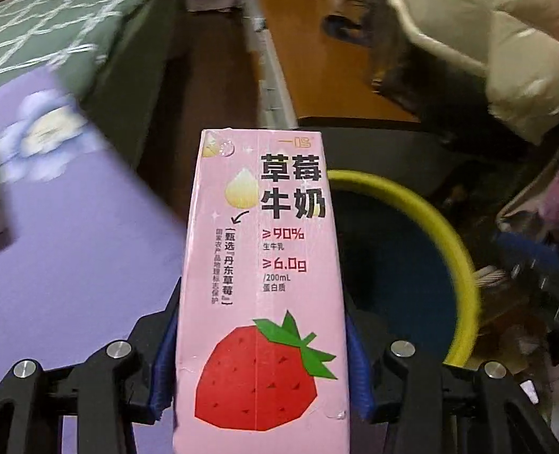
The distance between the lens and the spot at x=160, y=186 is 1219 millimeters.
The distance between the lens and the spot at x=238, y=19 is 2280 millimeters.
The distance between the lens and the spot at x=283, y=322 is 88 millimeters.
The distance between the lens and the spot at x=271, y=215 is 105 millimeters.
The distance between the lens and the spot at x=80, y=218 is 206 millimeters.
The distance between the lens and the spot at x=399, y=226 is 334 millimeters.
